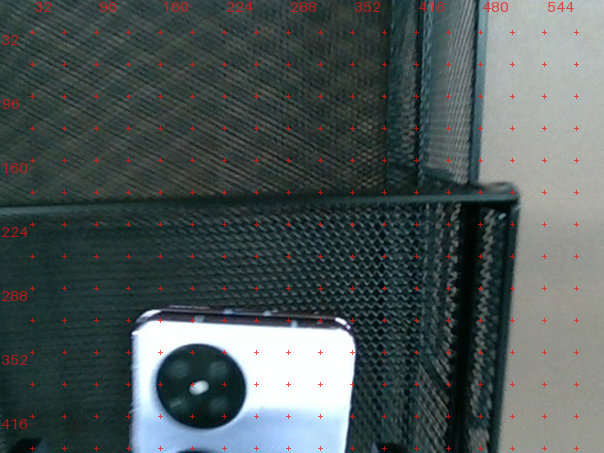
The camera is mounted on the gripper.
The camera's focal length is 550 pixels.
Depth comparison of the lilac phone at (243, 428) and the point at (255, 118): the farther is the point at (255, 118).
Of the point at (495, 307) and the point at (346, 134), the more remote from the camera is the point at (346, 134).
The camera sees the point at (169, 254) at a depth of 31 centimeters.
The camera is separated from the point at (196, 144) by 30 centimeters.
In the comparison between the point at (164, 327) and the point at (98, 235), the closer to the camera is the point at (164, 327).
